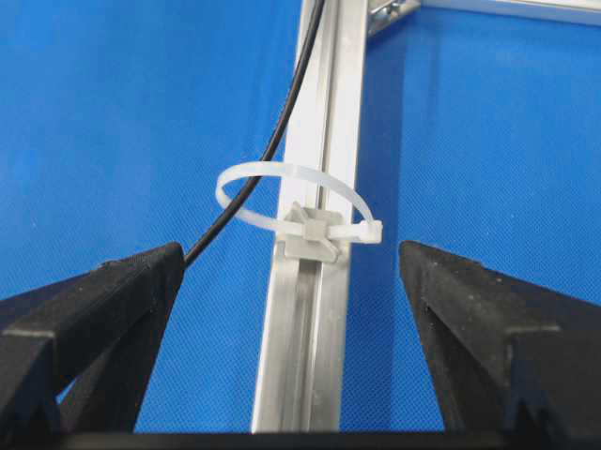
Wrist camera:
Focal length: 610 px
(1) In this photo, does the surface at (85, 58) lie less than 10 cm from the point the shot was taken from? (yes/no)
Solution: no
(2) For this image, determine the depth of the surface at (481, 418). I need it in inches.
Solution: 4.4 in
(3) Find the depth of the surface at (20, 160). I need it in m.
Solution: 0.264 m
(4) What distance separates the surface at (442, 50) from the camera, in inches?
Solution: 11.8 in
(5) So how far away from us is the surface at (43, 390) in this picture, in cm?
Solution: 8.1 cm
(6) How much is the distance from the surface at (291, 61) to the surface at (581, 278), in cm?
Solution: 16.3 cm
